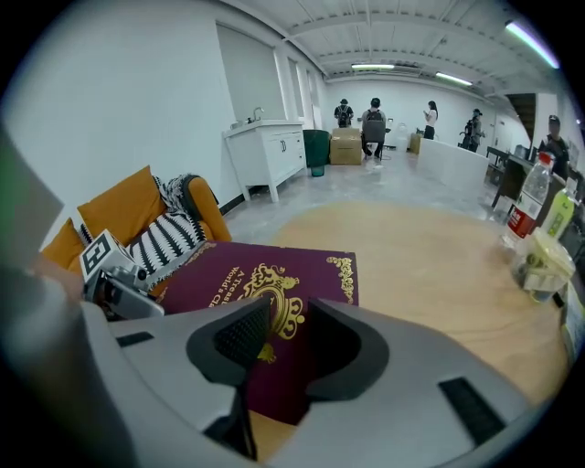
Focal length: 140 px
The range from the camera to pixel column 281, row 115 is 2.19 m.
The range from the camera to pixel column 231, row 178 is 1.43 m.
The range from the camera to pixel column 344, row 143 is 2.12 m.
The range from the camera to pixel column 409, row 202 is 1.11 m.
